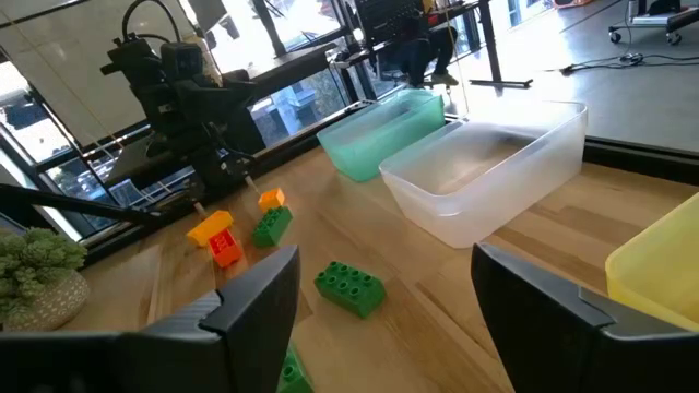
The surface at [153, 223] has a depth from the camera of 673 mm.
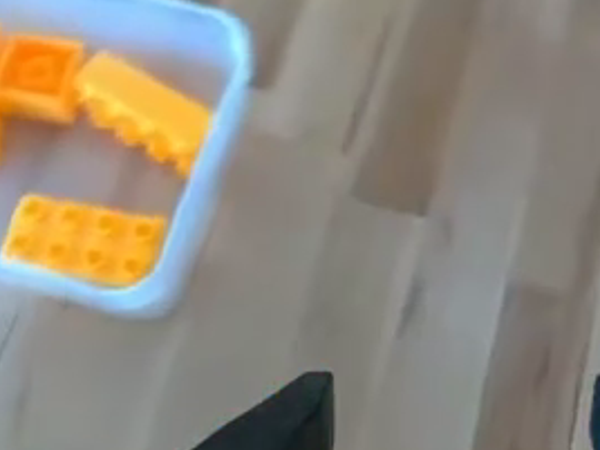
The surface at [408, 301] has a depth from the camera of 328 mm.
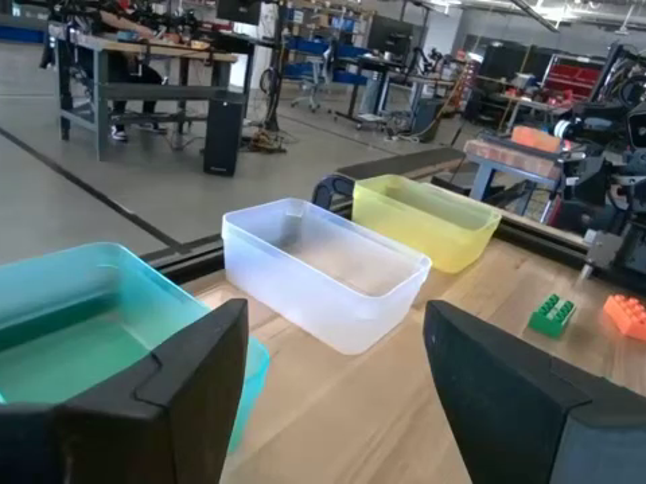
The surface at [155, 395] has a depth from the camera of 59 mm.
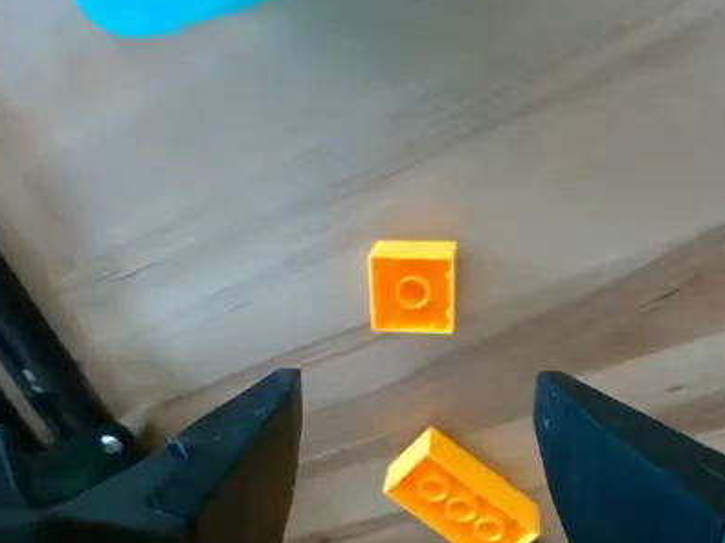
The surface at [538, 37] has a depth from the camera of 209 mm.
